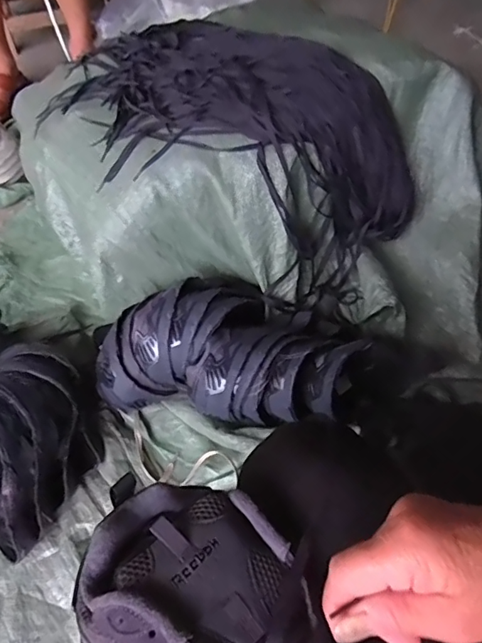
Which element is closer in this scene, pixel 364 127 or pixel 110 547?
pixel 110 547

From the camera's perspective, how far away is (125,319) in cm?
80.4

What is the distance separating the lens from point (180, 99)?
0.809 metres

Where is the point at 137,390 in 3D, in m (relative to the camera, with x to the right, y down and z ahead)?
(-0.162, 0.107, 0.778)

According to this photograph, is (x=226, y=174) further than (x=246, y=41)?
No

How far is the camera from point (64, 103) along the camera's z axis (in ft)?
2.878

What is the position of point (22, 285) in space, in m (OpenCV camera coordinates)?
(-0.443, -0.073, 1.015)

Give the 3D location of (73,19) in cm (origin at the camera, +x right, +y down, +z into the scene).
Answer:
(-45.7, -82.6, 136.5)

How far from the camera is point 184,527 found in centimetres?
30.5

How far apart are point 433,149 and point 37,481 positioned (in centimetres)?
88.4

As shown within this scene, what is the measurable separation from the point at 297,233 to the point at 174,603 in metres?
0.663

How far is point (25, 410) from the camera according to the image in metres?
0.679

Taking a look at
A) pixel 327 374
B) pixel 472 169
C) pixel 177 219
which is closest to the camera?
pixel 327 374

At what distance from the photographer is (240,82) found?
781 mm

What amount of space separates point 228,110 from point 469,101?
1.524 ft

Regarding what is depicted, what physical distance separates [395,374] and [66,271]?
0.691 meters

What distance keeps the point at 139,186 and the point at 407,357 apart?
0.529 meters

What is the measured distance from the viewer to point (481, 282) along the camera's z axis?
0.915 metres

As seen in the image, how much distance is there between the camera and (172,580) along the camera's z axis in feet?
0.926

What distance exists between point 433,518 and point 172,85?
769 mm

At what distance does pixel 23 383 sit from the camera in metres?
0.726

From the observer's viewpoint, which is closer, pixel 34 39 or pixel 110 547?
pixel 110 547

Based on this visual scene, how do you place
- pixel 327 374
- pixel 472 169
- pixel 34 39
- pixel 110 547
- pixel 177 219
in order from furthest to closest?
pixel 34 39 → pixel 472 169 → pixel 177 219 → pixel 327 374 → pixel 110 547
